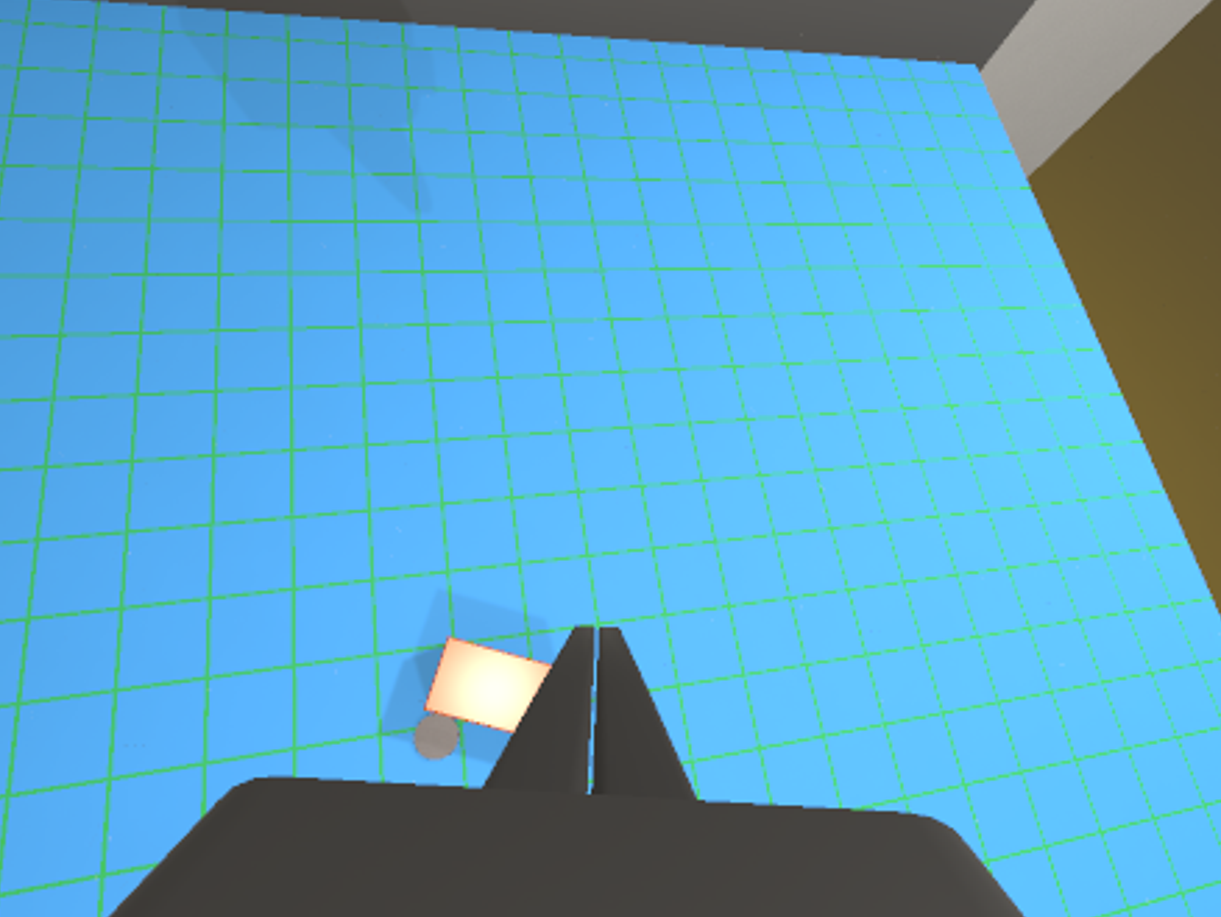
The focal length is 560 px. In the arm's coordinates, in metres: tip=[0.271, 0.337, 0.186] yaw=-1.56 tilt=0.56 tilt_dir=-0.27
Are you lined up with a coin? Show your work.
Coin: pixel (436, 737)
Where the gripper would land: (542, 666)
Error right in the image: about -0.056 m
Error up in the image: about -0.042 m
Image right, in the arm's axes = (cos(yaw), sin(yaw)) = (cos(-1.56), sin(-1.56)) = (0.011, -1.000)
Image up, in the arm's axes = (-sin(yaw), cos(yaw)) = (1.000, 0.011)
Move = error right * image right + error up * image up = -0.056 * (0.011, -1.000) + (-0.042) * (1.000, 0.011) = (-0.043, 0.056) m
New position = tip + move = (0.271, 0.337) + (-0.043, 0.056) = (0.228, 0.393) m
Length of the move = sqrt((-0.043)^2 + 0.056^2) = 0.071 m
Lined up (within 0.02 m)? 0.071 >= 0.02, so no
